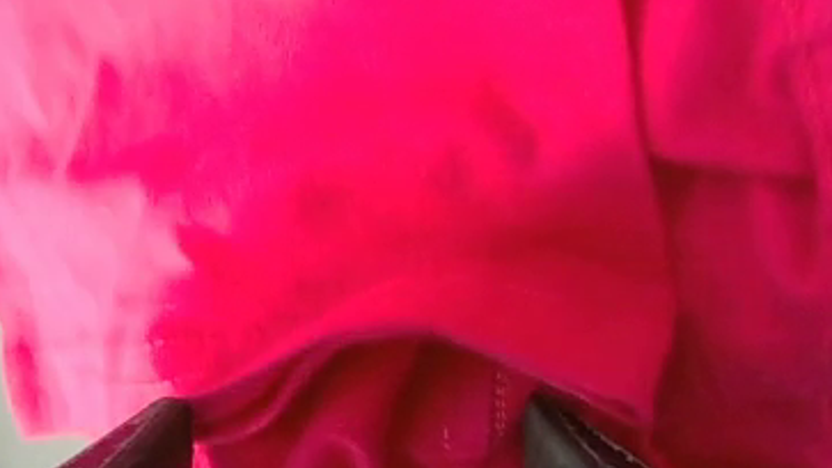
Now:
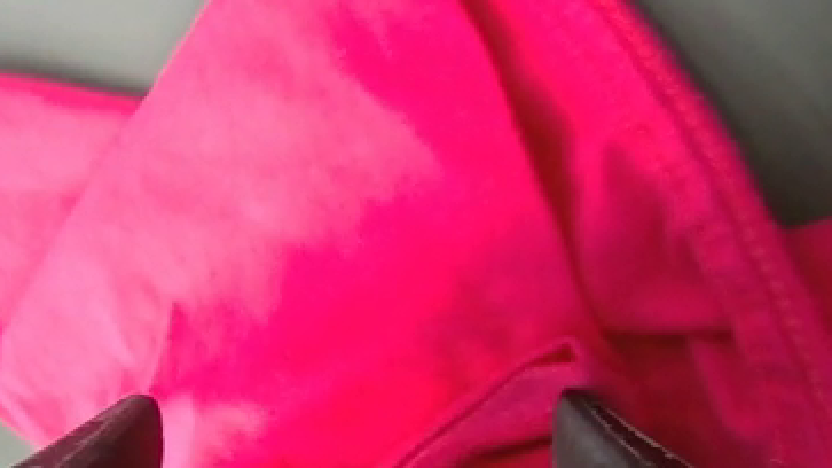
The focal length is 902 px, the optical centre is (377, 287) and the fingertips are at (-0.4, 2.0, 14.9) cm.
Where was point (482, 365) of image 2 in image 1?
[495, 179]
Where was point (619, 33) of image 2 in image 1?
out of view
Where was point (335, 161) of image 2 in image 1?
out of view
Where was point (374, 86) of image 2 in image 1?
out of view
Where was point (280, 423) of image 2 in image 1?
[236, 224]
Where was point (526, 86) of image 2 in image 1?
out of view
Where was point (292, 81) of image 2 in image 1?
out of view
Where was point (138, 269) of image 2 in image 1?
[61, 12]
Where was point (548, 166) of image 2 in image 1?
out of view
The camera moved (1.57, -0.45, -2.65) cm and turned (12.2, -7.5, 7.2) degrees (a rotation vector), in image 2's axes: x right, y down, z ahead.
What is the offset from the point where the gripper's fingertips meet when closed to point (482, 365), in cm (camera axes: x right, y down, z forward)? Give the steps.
Match in image 1: (495, 179)
Lens distortion: small
With the camera's turn undone = (495, 179) rotated by (-12.2, 7.5, -7.2) degrees = (614, 349)
Parallax in x = 614 − 482 = 132 px
Pixels from centre = 614 − 377 = 237 px
Depth = (focal length × move right − pixels from centre × move ahead) / parallax = (902 × 1.57 − 237 × (-2.65)) / 132 = (1416.14 − (-628.05)) / 132 = 2044.19 / 132 = 15.5 cm
Right of the camera = (x − centre x) × depth / focal length = (482 − 377) × 15.5 / 902 = 1.8 cm
Down from the camera = (y − centre y) × depth / focal length = (365 − 287) × 15.5 / 902 = 1.3 cm
Offset = (right, down, depth) − fingertips = (1.8, 1.3, 15.5) − (-0.4, 2.0, 14.9) = (2.2, -0.7, 0.6) cm
Would closing now pinch that exact spot? maybe
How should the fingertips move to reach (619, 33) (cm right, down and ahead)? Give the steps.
Match in image 1: out of view, so can't triangulate
Depth ≈ 13.2 cm
Right of the camera = (x − centre x) × depth / focal length = (619 − 377) × 13.2 / 902 = 3.5 cm
Down from the camera = (y − centre y) × depth / focal length = (33 − 287) × 13.2 / 902 = -3.7 cm
Offset = (right, down, depth) − fingertips = (3.5, -3.7, 13.2) − (-0.4, 2.0, 14.9) = (3.9, -5.7, -1.7) cm
Would closing now pinch that exact spot? no
